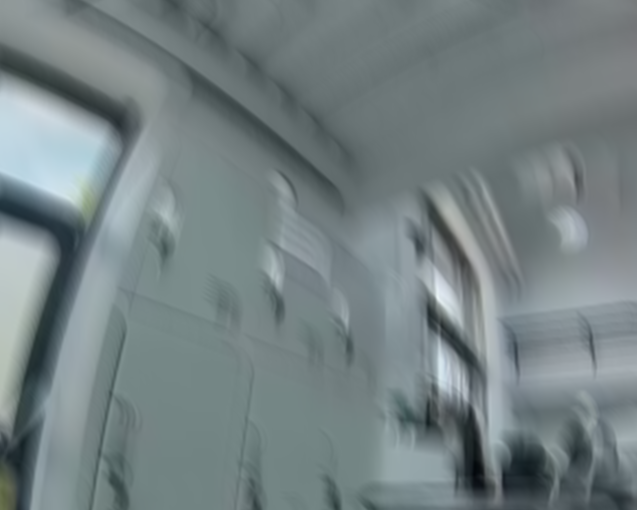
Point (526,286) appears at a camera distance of six hundred thirty-seven centimetres.
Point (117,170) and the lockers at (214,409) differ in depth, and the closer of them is the lockers at (214,409).
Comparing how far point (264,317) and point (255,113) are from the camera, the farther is point (255,113).
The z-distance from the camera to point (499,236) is five hundred ninety-four centimetres.
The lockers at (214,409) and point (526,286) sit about seven hundred twenty-four centimetres from each other.
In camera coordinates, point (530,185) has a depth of five hundred nineteen centimetres.
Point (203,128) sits one hundred fifty centimetres from the camera.
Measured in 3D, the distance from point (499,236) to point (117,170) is six hundred seventeen centimetres.
